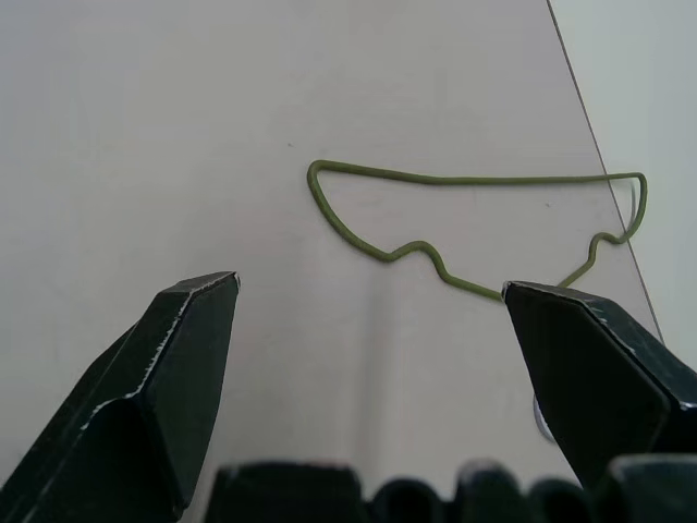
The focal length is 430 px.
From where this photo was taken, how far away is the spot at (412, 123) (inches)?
Approximately 8.8 inches
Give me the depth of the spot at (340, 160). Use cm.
Approximately 19.8 centimetres
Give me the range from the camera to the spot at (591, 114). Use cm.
Approximately 31.3 centimetres
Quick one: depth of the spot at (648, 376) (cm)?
Approximately 6.0 centimetres
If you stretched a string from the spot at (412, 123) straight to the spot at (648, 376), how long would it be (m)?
Approximately 0.184 metres
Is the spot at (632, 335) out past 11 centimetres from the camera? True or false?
False
